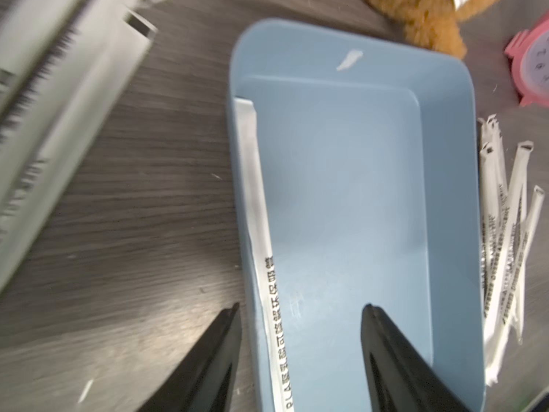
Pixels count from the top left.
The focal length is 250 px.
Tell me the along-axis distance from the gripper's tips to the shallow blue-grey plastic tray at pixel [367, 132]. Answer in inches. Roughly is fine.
Roughly 5 inches ahead of the tips.
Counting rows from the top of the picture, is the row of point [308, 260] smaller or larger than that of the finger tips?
The row number is smaller for point [308, 260].
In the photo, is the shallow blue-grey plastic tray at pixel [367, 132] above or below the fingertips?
In the photo, the shallow blue-grey plastic tray at pixel [367, 132] is above the fingertips.
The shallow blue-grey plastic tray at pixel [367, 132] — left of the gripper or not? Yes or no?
No
